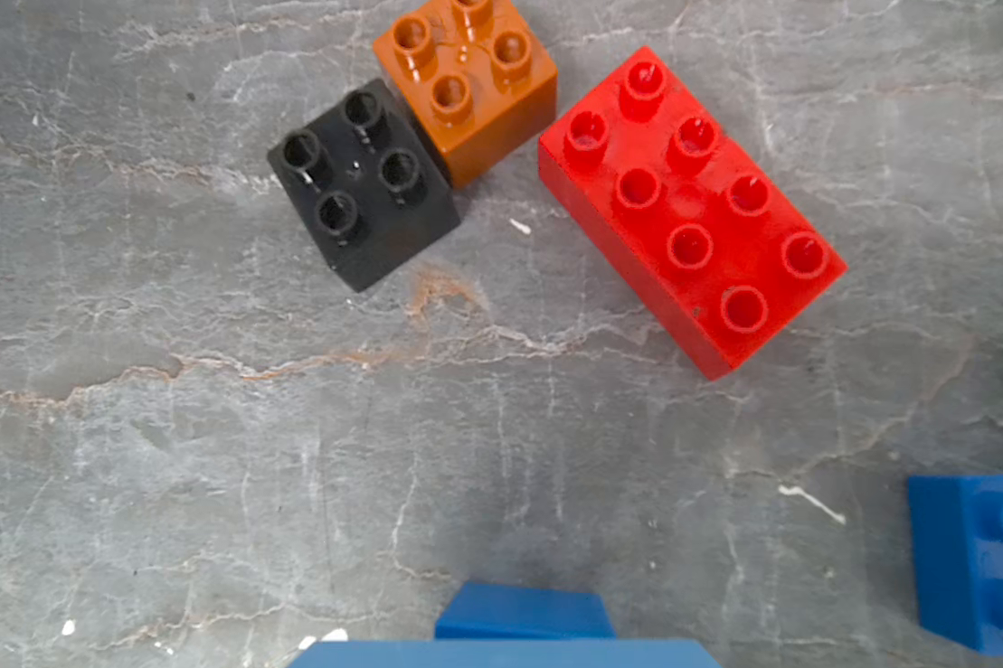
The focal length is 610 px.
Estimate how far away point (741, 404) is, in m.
0.142
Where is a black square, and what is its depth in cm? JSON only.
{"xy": [364, 182], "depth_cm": 13.7}
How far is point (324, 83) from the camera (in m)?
0.161
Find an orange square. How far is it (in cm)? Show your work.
Position in the image: (473, 72)
Edges: (414, 113), (530, 33)
Apparent size = sqrt((530 - 414)^2 + (113 - 33)^2) = 141 px
Actual size ≈ 3.0 cm
Depth = focal length * actual size / apparent size = 610 * 3.0 / 141 = 13.0 cm
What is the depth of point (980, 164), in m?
0.145
